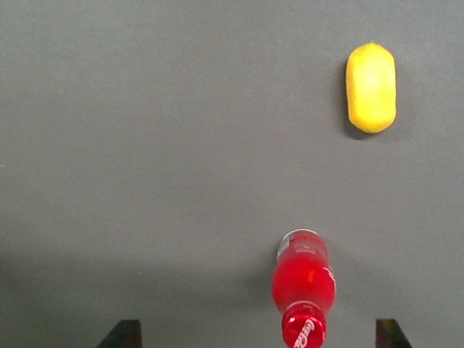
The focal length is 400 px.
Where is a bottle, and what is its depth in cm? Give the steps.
Position in the image: (302, 282)
Edge pixels: (272, 291), (334, 291)
Span in pixels = 334 − 272 = 62 px
Actual span ≈ 4.7 cm
Depth = focal length × actual span ÷ span in pixels = 400 × 4.7 ÷ 62 = 30.3 cm
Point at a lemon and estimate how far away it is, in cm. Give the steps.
Position in the image: (371, 66)
Edge pixels: (368, 43), (373, 132)
Span in pixels = √((373 − 368)² + (132 − 43)²) = 89 px
Actual span ≈ 8.2 cm
Depth = focal length × actual span ÷ span in pixels = 400 × 8.2 ÷ 89 = 36.9 cm
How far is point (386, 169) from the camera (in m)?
0.415
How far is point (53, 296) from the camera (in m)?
0.441
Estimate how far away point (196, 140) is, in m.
0.417
